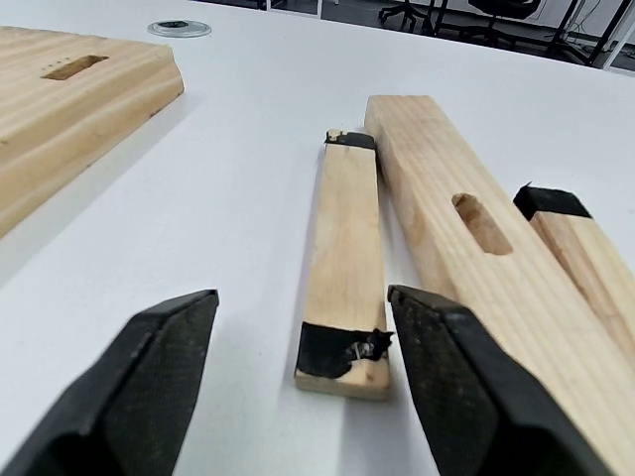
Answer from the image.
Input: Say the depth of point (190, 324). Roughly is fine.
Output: 78 mm.
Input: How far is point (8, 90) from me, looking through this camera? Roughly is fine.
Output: 145 mm.
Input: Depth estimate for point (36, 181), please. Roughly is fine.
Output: 136 mm.
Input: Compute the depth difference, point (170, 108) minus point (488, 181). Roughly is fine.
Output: 67 mm.
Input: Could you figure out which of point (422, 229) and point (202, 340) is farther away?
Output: Point (422, 229).
